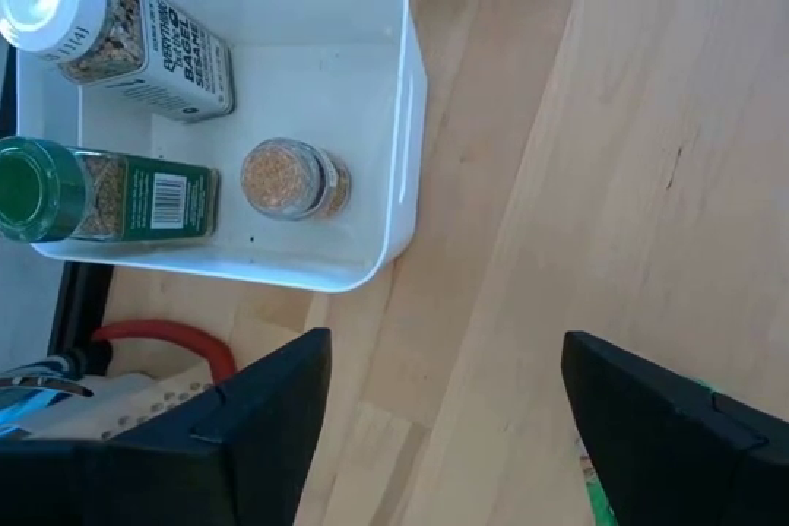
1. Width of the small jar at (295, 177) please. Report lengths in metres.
0.038 m.
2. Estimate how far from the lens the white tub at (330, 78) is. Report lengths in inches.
10.8 in.
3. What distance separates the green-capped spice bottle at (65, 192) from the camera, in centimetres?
19.4 cm.
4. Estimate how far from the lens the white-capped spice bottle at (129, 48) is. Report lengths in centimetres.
21.0 cm.
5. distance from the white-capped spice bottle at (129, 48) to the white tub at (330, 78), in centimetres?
10.4 cm.
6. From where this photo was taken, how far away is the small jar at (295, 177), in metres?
0.219 m.
